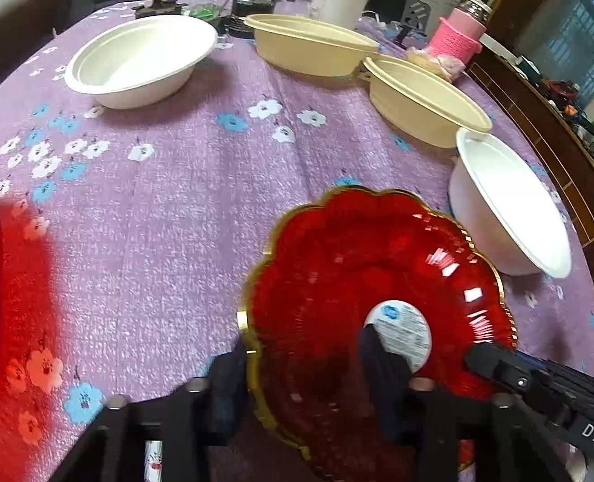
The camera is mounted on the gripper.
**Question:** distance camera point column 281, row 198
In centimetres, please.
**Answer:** 16.4 cm

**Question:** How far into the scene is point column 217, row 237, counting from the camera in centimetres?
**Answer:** 14.4 cm

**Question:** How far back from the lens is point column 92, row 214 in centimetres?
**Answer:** 13.1 cm

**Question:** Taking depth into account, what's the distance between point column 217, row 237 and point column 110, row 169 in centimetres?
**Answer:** 9.2 cm

